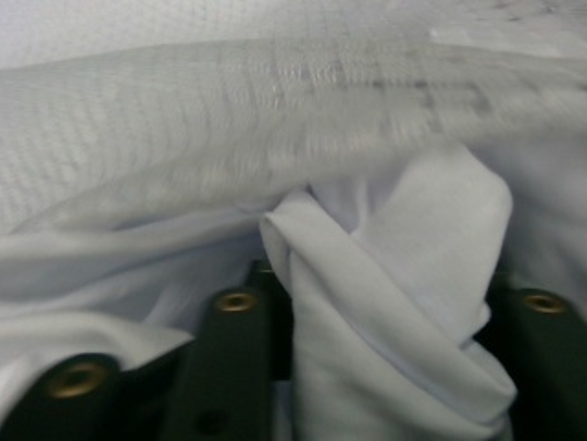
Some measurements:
Q1. In this picture, how far from the camera is the point at (347, 280)?
[A] 5 cm
[B] 7 cm
A1. B

Q2. please estimate depth for the white garment at (395, 302)
[A] 12 cm
[B] 7 cm
A2. B

Q3. Which is further off, the point at (61, 37) or the point at (255, 370)?
[A] the point at (255, 370)
[B] the point at (61, 37)
A3. B

Q4. Is it the point at (140, 30) or the point at (316, 324) that's closer to the camera?
[A] the point at (316, 324)
[B] the point at (140, 30)
A4. A

Q5. How far is the point at (466, 311) from me, looking through this camera?
[A] 7 cm
[B] 14 cm
A5. A

Q6. The white garment at (395, 302) is how far from the point at (221, 318)? A rough figure will do.
A6. 3 cm

